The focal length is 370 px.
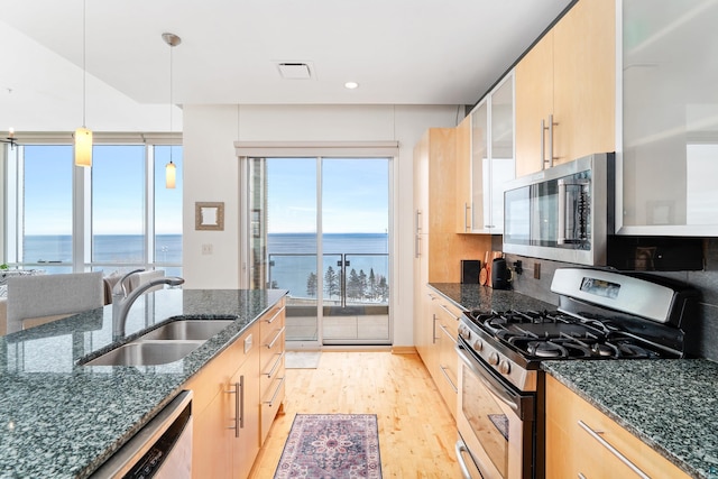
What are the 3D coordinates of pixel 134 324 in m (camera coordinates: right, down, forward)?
(-1.06, 0.40, 1.75)

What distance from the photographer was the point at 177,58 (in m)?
2.78

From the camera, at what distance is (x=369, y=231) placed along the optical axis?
14.1 ft

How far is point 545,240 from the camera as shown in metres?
1.66

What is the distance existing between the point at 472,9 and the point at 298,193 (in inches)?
101

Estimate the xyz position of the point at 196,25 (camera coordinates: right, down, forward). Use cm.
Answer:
(-101, -134, 233)

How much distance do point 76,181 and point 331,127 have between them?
4.10m

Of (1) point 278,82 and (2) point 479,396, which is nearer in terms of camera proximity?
(2) point 479,396

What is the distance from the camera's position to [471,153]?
2.99m

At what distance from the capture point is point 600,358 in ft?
4.20

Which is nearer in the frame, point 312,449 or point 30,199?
point 312,449

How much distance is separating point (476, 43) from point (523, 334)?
1968 millimetres

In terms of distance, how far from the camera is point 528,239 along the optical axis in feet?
5.97

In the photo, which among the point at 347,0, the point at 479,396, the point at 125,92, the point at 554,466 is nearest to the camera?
the point at 554,466

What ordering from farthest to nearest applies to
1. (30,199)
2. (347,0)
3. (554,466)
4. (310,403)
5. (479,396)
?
(30,199)
(310,403)
(347,0)
(479,396)
(554,466)

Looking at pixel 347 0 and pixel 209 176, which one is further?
pixel 209 176

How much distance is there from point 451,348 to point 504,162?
1.24m

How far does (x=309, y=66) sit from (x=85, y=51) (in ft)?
5.13

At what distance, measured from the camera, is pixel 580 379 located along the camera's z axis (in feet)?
3.64

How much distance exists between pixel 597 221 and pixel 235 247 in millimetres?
3471

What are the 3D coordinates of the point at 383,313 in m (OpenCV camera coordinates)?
(0.29, 0.89, 4.49)

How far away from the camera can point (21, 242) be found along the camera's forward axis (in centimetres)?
568

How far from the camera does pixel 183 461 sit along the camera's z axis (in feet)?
3.32
